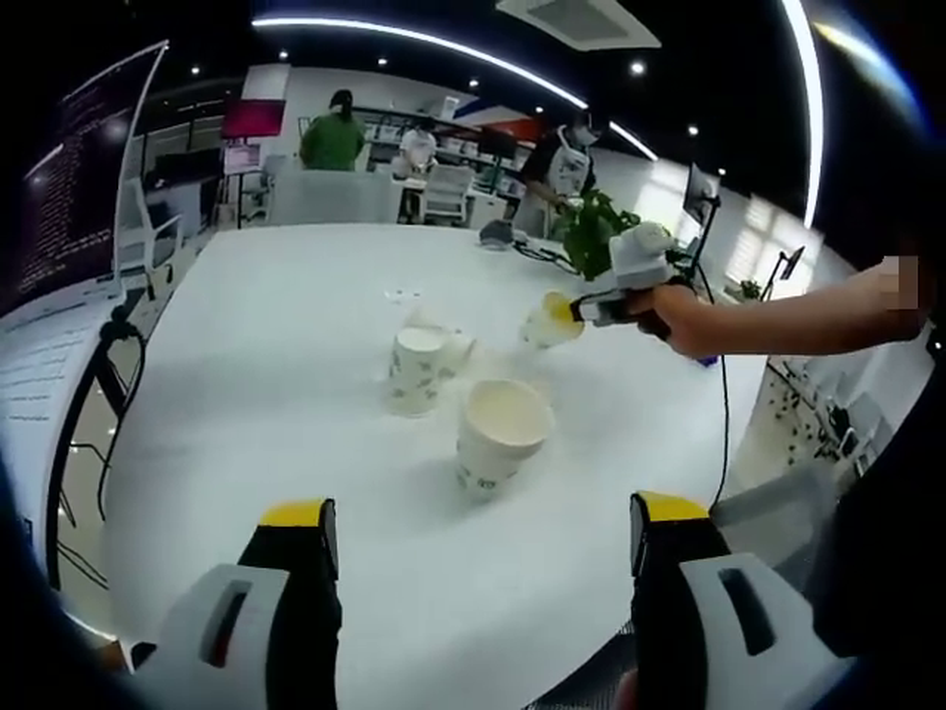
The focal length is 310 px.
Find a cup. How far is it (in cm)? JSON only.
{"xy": [507, 420], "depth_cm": 23.8}
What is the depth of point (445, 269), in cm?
75.3
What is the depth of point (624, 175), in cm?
470.9
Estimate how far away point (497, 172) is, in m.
3.661
